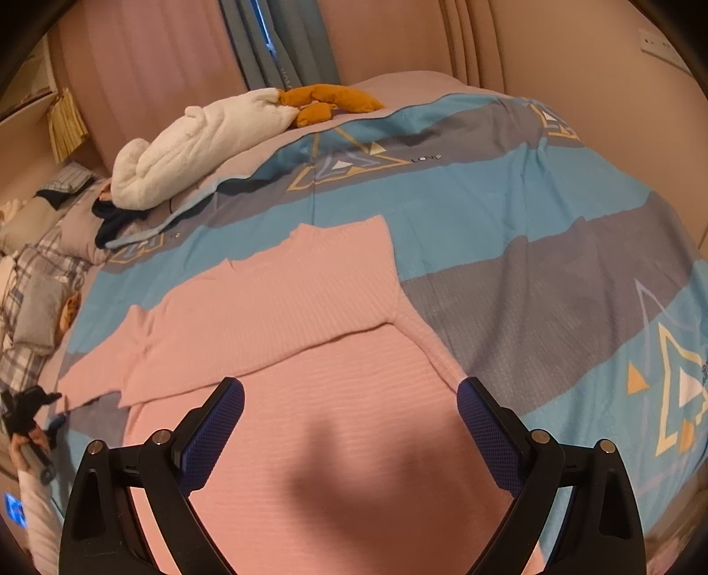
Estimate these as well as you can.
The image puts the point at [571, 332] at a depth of 18 centimetres.
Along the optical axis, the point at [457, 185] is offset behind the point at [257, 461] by 19 centimetres.
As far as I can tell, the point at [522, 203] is 29 centimetres from the camera.
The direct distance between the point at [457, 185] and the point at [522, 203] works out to 11 centimetres.
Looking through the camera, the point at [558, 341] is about 18 centimetres away.
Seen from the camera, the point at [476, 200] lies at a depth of 33 centimetres.
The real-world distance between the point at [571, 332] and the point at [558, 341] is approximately 2 centimetres.
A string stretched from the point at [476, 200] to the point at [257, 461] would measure 39 centimetres.
